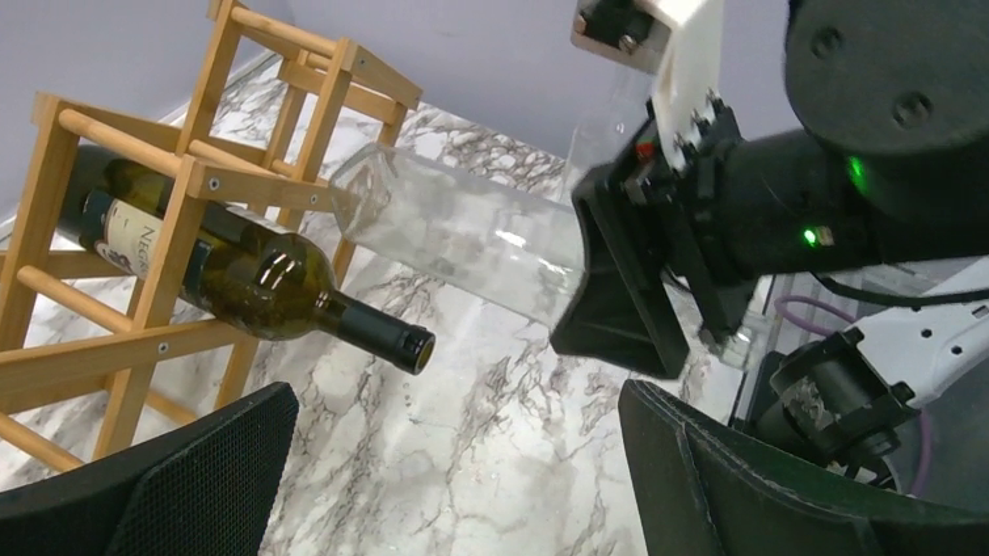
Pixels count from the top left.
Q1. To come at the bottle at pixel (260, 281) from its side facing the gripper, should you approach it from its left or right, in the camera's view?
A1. right

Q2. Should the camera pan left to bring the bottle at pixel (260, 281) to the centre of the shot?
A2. yes

